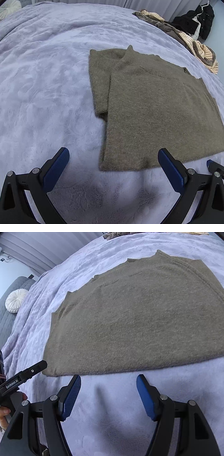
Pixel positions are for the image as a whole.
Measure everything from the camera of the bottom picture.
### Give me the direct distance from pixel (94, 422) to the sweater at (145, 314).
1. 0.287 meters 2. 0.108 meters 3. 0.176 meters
3. 0.176 meters

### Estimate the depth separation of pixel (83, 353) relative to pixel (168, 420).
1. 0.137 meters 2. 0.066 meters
1. 0.137 meters

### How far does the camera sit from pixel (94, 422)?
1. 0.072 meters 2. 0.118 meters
2. 0.118 meters

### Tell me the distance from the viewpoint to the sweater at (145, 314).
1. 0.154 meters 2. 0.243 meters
1. 0.154 meters

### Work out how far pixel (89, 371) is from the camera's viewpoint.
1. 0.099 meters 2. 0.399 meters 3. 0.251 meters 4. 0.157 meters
4. 0.157 meters

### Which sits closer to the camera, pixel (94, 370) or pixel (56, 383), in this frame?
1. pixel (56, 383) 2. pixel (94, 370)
2. pixel (94, 370)

